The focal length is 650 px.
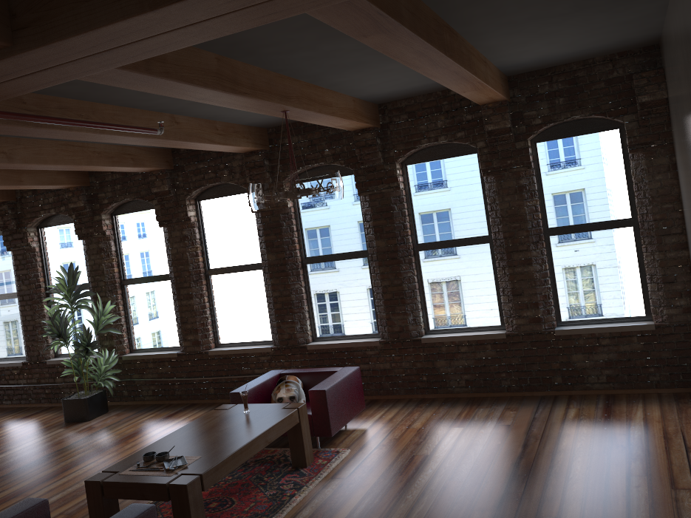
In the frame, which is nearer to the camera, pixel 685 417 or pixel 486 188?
pixel 685 417

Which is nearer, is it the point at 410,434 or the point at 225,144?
the point at 410,434

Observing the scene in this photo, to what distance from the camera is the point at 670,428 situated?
18.5 feet

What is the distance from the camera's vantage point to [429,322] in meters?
7.64

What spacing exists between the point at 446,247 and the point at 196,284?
341 cm

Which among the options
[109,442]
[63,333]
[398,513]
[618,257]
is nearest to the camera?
[398,513]

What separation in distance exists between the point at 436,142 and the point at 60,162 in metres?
4.03

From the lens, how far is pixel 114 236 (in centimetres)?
934

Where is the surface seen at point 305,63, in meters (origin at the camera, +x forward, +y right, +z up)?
(5.08, -0.31, 1.54)

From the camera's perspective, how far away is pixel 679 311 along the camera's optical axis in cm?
644

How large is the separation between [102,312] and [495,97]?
587cm

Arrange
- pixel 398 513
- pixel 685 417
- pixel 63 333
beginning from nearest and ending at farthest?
pixel 398 513, pixel 685 417, pixel 63 333

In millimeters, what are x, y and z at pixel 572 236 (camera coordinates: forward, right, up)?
(6909, 2393, 244)

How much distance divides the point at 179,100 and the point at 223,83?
1.39 m

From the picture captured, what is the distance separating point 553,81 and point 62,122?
4.72 meters

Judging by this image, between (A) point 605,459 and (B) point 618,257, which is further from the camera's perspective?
(B) point 618,257

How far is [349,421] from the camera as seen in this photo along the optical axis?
7.09m

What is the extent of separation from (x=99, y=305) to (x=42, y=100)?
501 centimetres

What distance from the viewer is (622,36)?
18.6 ft

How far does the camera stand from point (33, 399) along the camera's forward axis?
33.1 ft

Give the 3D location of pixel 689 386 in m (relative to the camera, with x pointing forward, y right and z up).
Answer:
(6.48, 3.35, -1.24)

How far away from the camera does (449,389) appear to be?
7450 millimetres

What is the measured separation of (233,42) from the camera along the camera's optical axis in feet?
13.9
